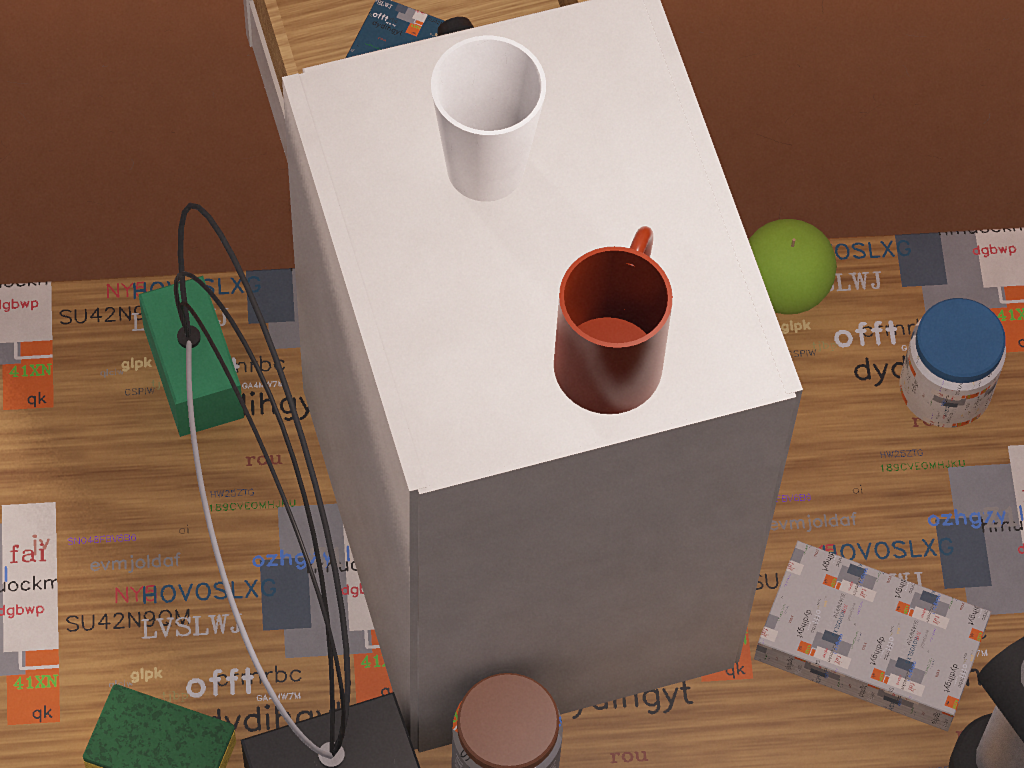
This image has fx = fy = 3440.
Question: camera to the mug at (613,327) longer than camera to the jar at (953,363)? Return JSON.
Answer: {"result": false}

Question: From the viewpoint of this shot, is the spot at (160,767) under 10 ft away? Return JSON.
Answer: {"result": true}

Question: Which is farther out, the spot at (920,224) or the box at (872,635)? Return JSON.
Answer: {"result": "spot at (920,224)"}

Question: From the camera, how far is the spot at (607,441) in feet? Return JSON.
Answer: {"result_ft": 7.3}

Question: Please tell me the depth of the spot at (362,616) as seen from the camera. I need it in feet. Return JSON.
Answer: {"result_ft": 8.8}

Question: how far away is the spot at (626,76) from the camera in this shot
I need it in feet. Return JSON.
Answer: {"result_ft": 7.7}

Question: Is the gap between the camera and the spot at (371,669) smaller than 6.3 ft? Return JSON.
Answer: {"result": false}

Question: Please tell me the depth of the spot at (180,481) as seen from the camera. I need it in feet. Return JSON.
Answer: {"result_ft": 9.0}

